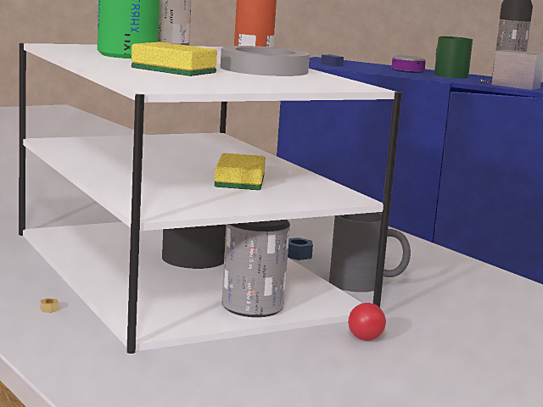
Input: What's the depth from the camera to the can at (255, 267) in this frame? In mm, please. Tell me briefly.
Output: Close to 1108 mm.
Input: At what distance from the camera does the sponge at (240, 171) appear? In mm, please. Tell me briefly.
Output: Estimated at 1162 mm.
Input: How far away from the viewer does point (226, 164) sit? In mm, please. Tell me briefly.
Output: 1175 mm, roughly.
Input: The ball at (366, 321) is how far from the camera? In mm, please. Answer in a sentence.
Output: The camera is 1081 mm from the ball at (366, 321).
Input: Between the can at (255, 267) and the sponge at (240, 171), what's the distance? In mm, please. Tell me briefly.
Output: Around 125 mm, point to point.
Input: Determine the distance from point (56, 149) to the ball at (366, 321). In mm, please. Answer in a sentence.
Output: That's roughly 502 mm.
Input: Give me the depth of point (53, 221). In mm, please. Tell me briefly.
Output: Roughly 1478 mm.
